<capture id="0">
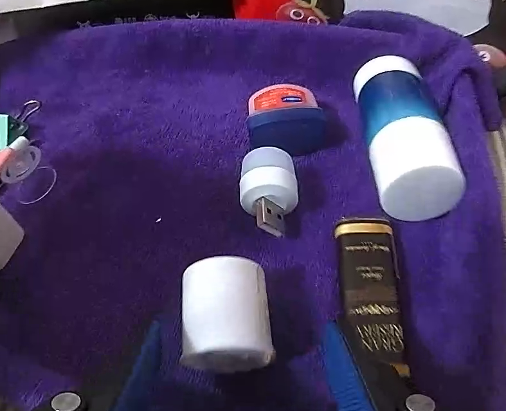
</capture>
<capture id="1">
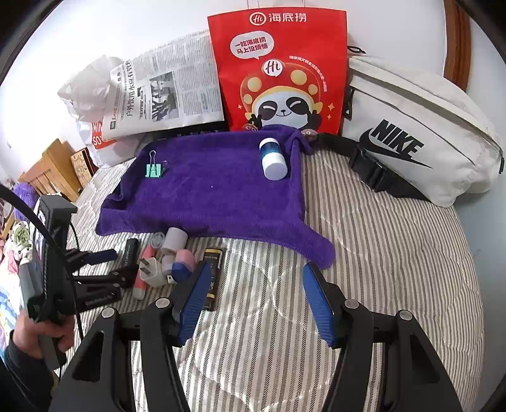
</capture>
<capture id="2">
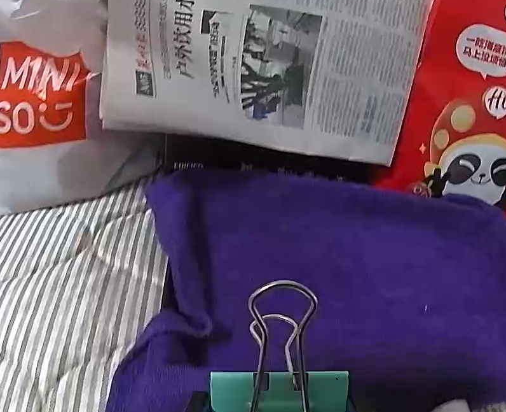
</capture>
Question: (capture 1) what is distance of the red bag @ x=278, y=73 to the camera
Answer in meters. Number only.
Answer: 0.268

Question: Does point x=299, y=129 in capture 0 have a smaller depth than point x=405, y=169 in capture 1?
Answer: Yes.

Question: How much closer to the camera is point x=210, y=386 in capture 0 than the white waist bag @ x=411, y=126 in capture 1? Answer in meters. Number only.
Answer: 0.079

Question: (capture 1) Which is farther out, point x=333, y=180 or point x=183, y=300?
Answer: point x=333, y=180

